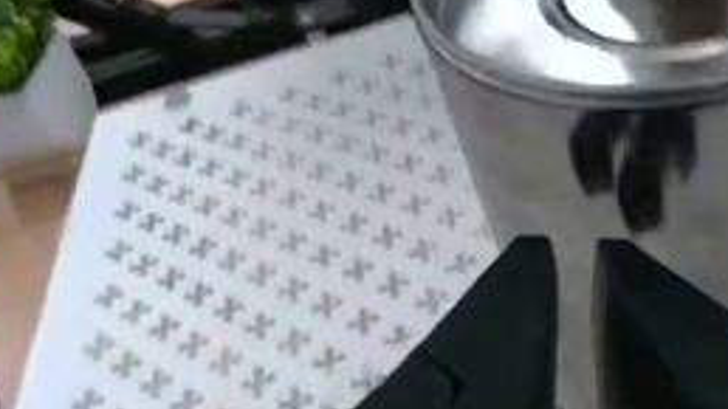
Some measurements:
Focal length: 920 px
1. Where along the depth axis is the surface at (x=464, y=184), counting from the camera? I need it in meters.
About 0.226 m
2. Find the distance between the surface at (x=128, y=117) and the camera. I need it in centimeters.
About 30.0 cm
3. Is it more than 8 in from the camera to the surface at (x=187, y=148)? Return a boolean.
True
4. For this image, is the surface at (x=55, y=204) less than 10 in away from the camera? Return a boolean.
False
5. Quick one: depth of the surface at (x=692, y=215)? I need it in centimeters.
About 10.8 cm
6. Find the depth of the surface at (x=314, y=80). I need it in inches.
About 11.1 in
